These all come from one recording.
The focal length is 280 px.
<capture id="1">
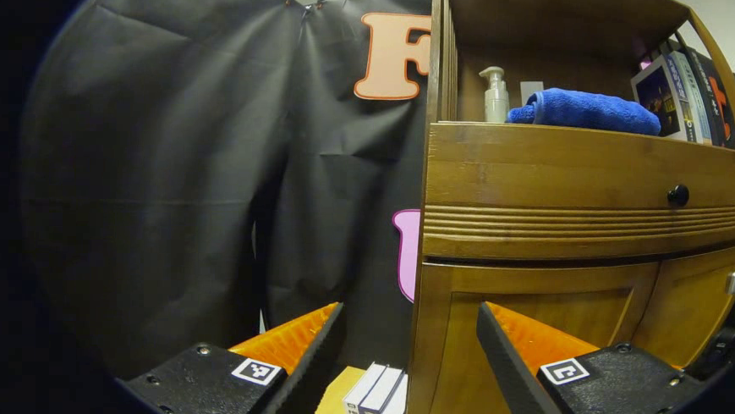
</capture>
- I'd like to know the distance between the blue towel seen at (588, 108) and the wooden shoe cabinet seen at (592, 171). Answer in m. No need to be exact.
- Somewhere around 0.09 meters.
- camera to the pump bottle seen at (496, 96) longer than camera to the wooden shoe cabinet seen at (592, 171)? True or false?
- true
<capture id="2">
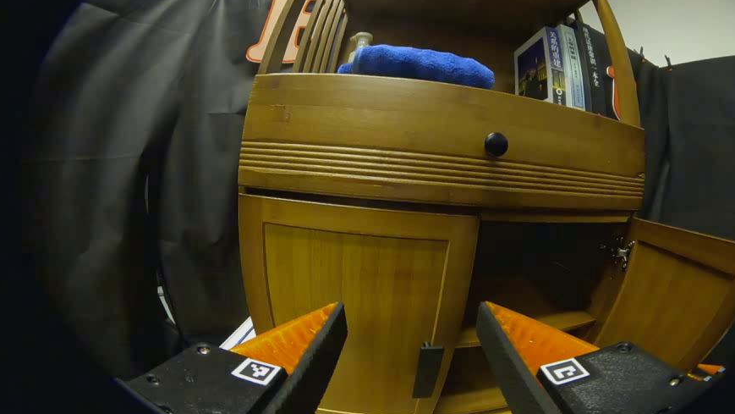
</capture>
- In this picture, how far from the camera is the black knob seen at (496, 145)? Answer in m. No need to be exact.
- The depth is 0.24 meters.
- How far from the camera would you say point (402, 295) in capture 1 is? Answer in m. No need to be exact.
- Somewhere near 0.62 meters.
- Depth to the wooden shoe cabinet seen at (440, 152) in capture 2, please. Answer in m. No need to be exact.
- About 0.25 meters from the camera.
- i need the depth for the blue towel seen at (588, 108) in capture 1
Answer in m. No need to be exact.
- It's roughly 0.20 meters from the lens.
